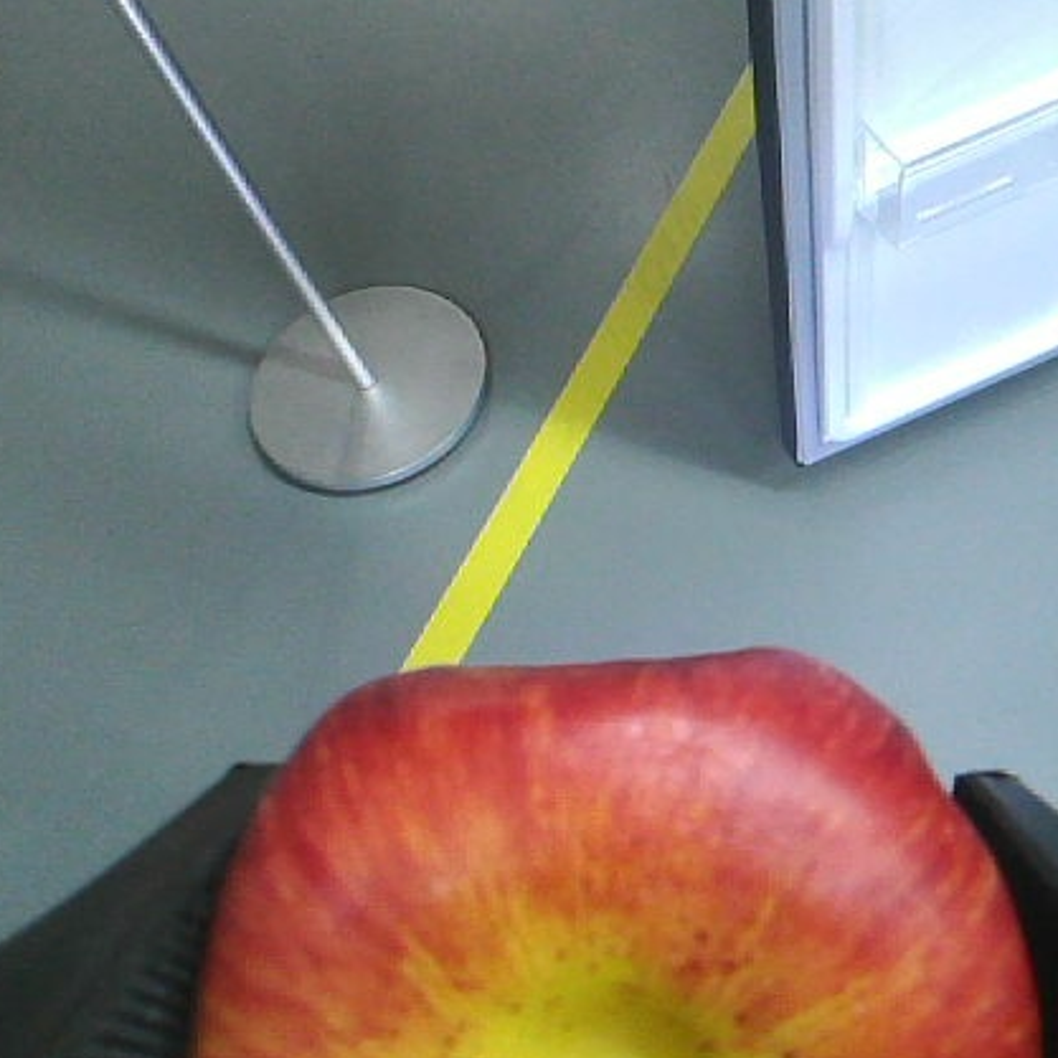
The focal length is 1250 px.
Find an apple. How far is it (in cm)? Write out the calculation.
Location: (617, 927)
Opposite edges: (214, 922), (1016, 922)
Apparent size = 1016 − 214 = 802 px
Physical size ≈ 6.1 cm
Distance = focal length × physical size ÷ apparent size = 1250 × 6.1 ÷ 802 = 9.5 cm
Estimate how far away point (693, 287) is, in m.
1.463
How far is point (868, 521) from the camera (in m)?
1.272
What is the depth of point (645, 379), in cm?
140.8
